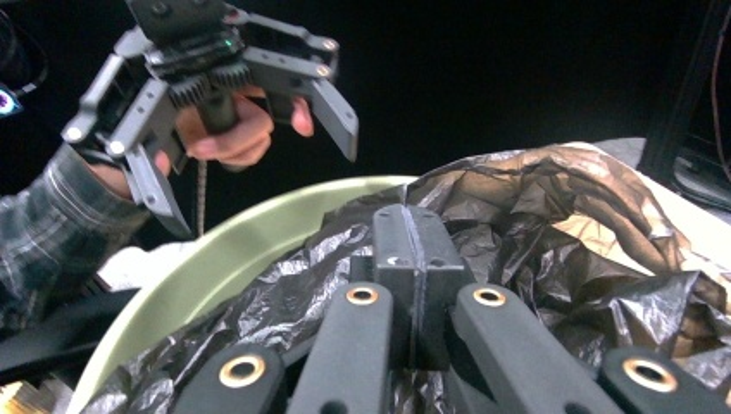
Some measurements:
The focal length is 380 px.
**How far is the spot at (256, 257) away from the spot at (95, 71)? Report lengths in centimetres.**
103.1

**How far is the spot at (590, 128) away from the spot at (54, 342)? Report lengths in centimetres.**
151.7

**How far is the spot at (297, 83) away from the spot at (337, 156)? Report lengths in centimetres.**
95.5

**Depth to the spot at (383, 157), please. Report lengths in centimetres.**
118.9

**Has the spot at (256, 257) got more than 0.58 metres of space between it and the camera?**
no

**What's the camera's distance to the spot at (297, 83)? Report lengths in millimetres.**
212

